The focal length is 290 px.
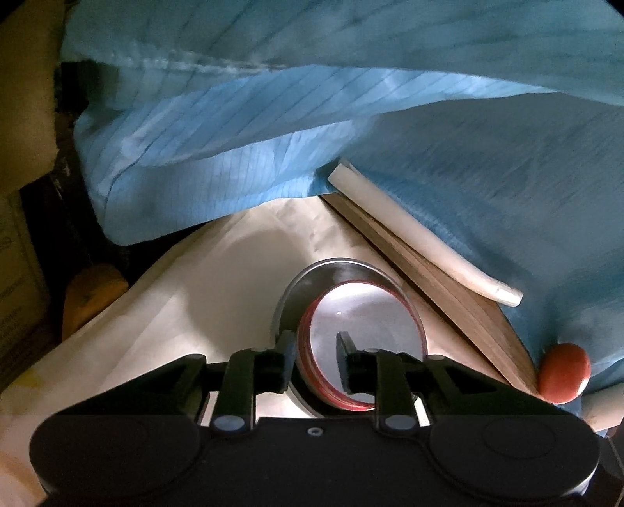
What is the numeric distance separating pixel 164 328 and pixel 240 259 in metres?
0.084

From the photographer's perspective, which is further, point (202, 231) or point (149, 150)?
point (202, 231)

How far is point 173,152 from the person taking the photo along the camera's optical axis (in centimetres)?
9.4

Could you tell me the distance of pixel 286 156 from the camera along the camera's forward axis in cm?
18.4

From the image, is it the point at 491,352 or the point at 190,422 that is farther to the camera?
the point at 491,352

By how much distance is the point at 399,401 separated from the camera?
0.223 feet

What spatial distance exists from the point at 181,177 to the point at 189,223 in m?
0.043

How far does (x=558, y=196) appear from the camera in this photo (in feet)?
0.578

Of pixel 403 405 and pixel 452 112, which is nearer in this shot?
pixel 403 405

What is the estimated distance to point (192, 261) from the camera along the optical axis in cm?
20.1

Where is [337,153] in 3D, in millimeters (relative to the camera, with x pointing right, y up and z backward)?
(18, 86, -207)

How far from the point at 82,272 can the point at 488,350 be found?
34.0 centimetres

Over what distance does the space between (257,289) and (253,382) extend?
0.492 ft

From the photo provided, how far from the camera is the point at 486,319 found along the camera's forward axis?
0.816 feet

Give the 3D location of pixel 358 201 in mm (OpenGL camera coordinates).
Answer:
(36, 54, -229)

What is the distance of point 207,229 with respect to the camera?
23.0 centimetres

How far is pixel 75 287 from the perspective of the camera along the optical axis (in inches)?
5.50
